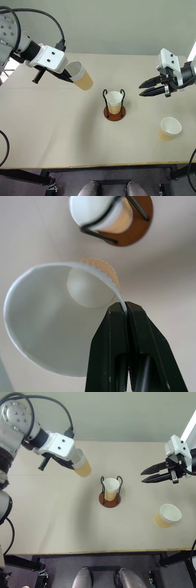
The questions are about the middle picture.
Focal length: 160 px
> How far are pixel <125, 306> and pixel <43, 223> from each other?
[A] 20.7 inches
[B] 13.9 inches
B
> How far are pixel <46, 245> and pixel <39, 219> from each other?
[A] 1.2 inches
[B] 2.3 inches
B
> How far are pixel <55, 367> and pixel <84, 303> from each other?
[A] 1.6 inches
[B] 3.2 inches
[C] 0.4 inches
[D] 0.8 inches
B
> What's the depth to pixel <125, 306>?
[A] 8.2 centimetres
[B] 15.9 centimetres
A
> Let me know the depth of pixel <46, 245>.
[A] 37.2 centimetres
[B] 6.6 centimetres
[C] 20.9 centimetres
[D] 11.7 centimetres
A
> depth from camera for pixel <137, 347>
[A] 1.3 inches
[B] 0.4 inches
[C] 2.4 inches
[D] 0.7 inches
C
